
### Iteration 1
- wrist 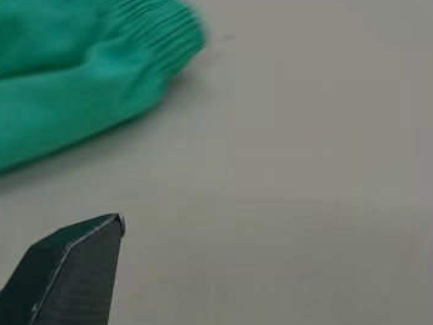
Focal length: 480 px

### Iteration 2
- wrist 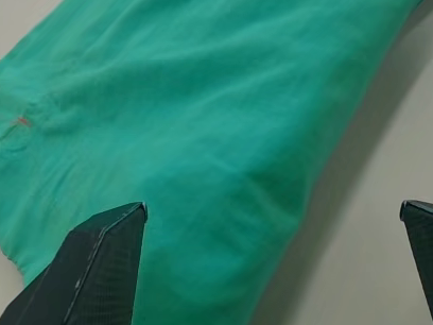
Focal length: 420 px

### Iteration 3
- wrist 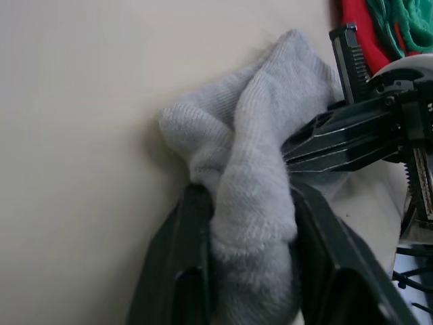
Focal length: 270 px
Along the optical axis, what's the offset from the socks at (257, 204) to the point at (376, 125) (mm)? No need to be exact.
58 mm
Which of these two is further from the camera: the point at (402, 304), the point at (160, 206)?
The point at (160, 206)
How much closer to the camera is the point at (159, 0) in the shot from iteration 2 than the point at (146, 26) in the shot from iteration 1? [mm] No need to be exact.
29 mm
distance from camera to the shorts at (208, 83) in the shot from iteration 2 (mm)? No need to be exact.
150 mm
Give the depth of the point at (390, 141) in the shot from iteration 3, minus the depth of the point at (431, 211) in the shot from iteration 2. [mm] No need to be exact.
39 mm
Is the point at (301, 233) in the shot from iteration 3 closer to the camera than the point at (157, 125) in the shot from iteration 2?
Yes
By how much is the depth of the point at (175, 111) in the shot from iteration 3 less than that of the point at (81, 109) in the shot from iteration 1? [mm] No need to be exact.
121 mm
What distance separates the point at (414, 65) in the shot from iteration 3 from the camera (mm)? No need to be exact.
136 mm
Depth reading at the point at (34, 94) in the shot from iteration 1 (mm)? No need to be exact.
212 mm
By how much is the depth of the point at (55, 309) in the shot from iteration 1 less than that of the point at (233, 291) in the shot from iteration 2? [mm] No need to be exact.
45 mm
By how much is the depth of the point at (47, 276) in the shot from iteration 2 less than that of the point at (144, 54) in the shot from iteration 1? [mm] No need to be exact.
144 mm
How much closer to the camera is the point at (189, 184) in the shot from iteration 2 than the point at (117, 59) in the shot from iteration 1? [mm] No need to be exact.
94 mm
